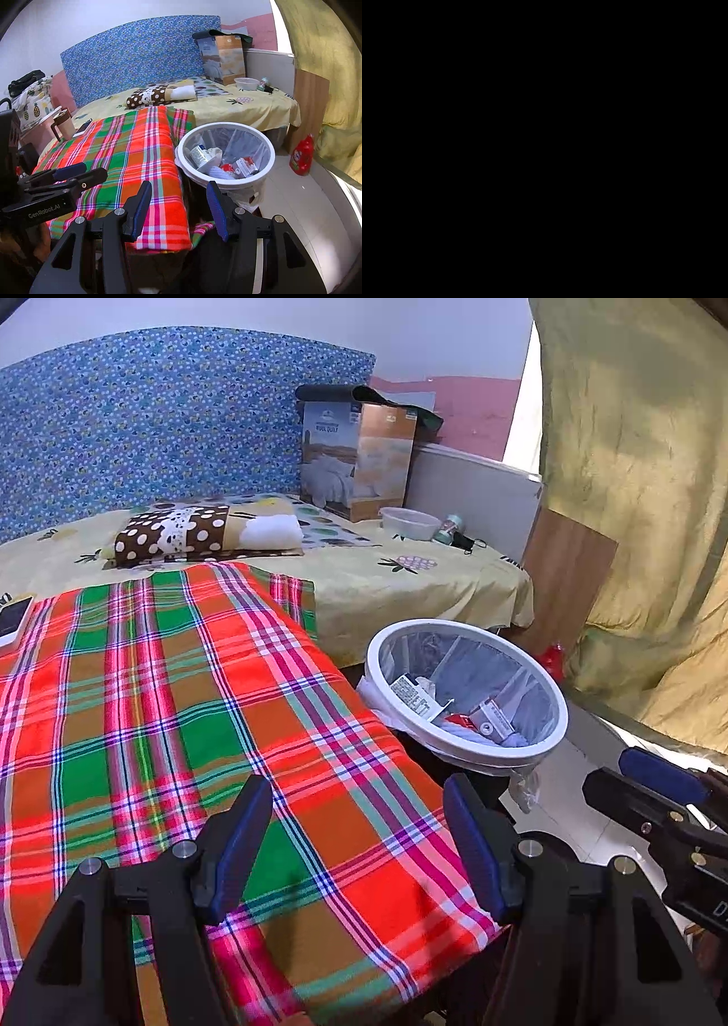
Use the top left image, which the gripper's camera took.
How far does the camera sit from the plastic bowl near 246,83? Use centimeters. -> Its depth is about 94.5 centimeters.
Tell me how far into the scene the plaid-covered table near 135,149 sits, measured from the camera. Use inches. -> Depth: 14.1 inches.
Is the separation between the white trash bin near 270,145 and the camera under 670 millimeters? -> yes
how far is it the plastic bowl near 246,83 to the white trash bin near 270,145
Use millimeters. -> Approximately 906 millimeters.
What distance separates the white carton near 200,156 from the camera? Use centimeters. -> About 35.1 centimeters.
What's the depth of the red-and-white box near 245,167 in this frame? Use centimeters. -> It's about 31.7 centimeters away.
